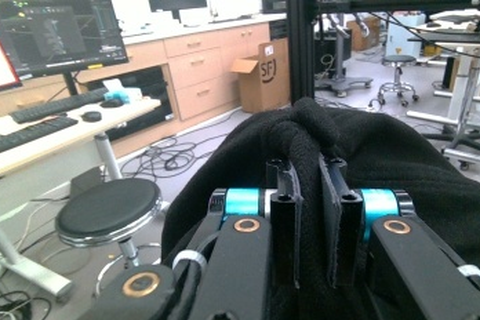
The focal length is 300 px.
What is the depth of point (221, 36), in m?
2.722
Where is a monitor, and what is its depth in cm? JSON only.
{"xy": [60, 37], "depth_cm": 129.7}
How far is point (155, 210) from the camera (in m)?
0.959
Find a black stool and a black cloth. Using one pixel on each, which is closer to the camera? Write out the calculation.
Black stool: pixel (101, 217), depth: about 90.0 cm
Black cloth: pixel (460, 203), depth: about 14.1 cm
Comparison: 14.1 < 90.0
Answer: black cloth
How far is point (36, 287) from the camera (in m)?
1.262
